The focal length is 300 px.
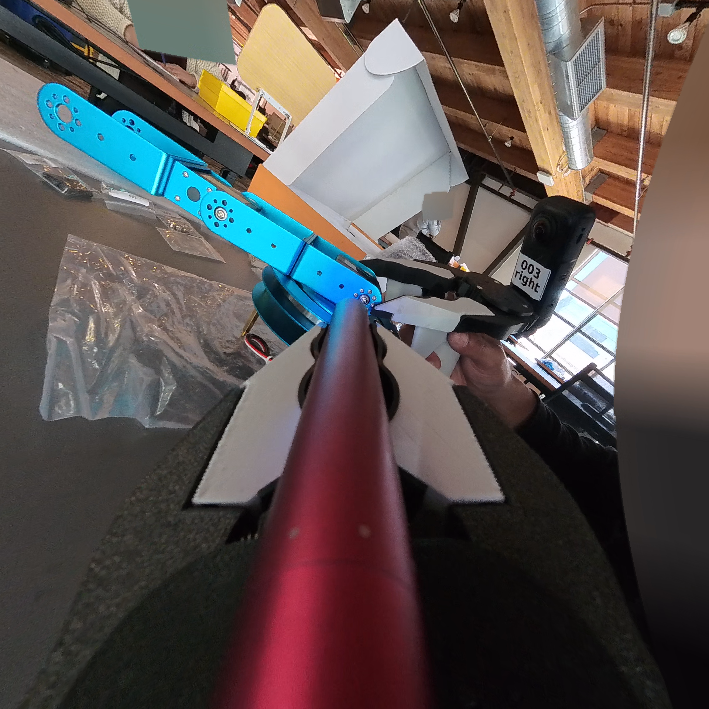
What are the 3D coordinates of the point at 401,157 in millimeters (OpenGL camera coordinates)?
(102, 429, -646)

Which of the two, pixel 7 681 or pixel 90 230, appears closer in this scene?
pixel 7 681

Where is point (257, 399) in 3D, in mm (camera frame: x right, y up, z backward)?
(-29, -13, -88)

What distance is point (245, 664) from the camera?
0.130ft

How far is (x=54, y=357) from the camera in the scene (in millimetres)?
144

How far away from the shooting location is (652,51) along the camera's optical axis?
212.5 cm

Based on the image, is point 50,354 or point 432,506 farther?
point 50,354

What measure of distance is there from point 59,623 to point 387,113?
687 millimetres

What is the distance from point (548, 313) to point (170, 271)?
344mm

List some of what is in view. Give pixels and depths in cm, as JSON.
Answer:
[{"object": "crumpled plastic bag", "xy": [134, 330], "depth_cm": 18.6}, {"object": "red powered screwdriver", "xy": [345, 441], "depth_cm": 5.9}, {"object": "open white box", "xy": [368, 126], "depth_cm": 54.2}]

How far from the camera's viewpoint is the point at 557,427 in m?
0.309

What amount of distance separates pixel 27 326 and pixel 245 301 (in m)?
0.166

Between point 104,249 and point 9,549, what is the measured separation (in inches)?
8.34

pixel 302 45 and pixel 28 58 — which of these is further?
pixel 302 45

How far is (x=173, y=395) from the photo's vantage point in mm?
168

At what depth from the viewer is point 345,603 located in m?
0.040

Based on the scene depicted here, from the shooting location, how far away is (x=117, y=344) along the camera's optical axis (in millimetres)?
171

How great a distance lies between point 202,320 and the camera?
0.233 metres
